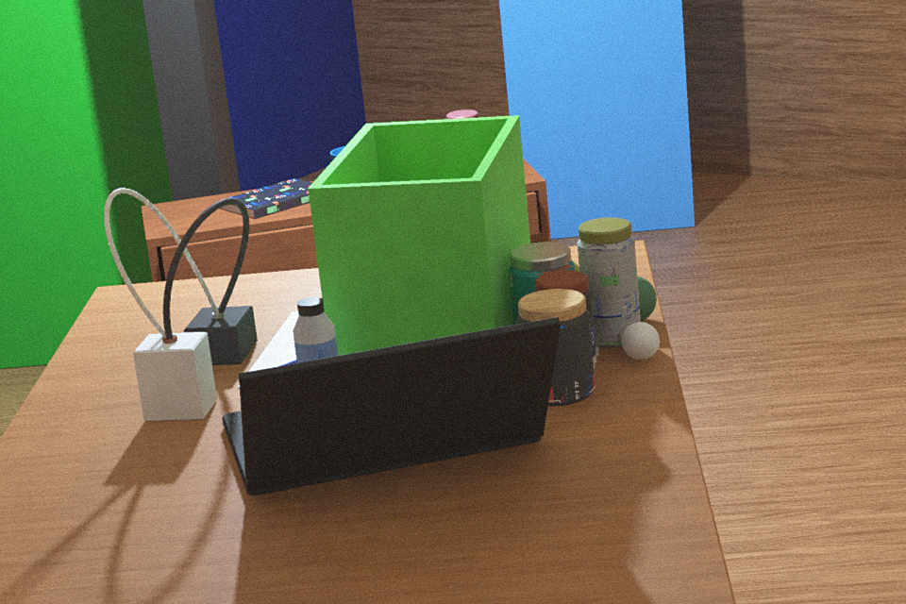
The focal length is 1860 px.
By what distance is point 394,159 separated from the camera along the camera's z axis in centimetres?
239.5

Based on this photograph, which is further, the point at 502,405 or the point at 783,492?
the point at 783,492

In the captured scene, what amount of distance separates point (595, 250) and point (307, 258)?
1575mm

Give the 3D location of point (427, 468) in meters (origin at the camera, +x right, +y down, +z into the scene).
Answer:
(-0.025, 0.169, 1.894)

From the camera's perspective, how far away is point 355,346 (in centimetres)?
217.6

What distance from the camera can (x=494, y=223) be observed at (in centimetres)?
215.5

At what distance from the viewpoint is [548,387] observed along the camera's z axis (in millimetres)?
1854

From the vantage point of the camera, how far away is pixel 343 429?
5.972 feet

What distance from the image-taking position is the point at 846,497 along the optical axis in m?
3.446

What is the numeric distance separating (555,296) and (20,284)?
8.985ft

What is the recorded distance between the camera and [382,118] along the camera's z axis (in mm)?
6268

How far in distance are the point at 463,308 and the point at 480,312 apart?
0.020m

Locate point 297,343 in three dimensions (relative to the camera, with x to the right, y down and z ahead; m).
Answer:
(-0.175, 0.047, 2.096)

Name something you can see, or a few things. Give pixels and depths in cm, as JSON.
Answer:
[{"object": "ball", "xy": [640, 341], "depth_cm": 209.9}]

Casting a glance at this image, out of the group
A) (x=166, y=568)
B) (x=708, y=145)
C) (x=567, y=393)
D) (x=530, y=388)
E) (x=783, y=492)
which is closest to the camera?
(x=166, y=568)

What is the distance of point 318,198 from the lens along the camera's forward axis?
212.2 cm

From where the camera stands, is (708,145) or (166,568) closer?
(166,568)

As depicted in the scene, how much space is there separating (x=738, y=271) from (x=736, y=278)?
0.194 ft
